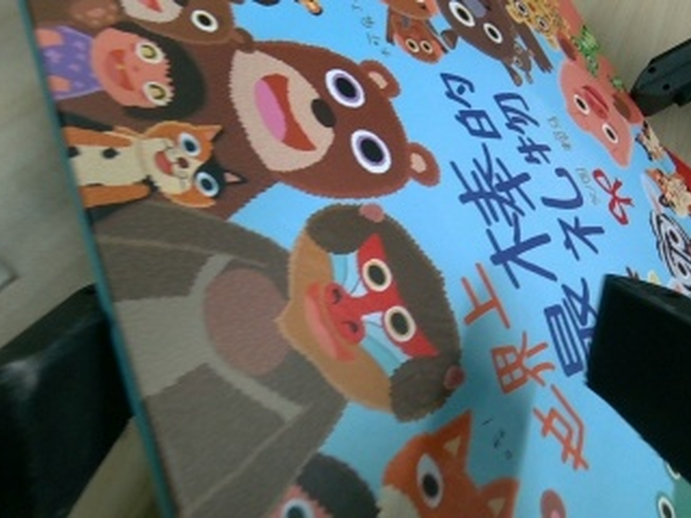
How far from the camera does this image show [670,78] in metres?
0.228

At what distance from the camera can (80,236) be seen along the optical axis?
0.137 m

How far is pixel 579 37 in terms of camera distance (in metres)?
0.236

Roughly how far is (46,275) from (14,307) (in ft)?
0.038

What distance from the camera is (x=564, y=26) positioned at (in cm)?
22.9

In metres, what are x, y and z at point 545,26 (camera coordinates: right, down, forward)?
(0.091, -0.106, 0.216)

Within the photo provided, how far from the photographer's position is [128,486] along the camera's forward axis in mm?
121

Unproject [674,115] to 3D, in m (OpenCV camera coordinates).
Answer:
(0.224, -0.098, 0.326)

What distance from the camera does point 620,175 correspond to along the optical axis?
0.633ft

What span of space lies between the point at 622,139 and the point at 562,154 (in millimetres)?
58

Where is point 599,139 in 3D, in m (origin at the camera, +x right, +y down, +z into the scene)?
(0.104, -0.049, 0.196)

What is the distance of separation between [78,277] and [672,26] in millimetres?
455

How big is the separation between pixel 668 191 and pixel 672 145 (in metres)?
0.126

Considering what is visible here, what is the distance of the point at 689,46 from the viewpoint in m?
0.230

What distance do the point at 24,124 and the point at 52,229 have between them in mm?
36

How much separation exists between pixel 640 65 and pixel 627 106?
13.8 centimetres

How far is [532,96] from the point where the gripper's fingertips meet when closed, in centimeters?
11.6

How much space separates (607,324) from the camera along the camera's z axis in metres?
0.089

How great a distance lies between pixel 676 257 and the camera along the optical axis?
189mm
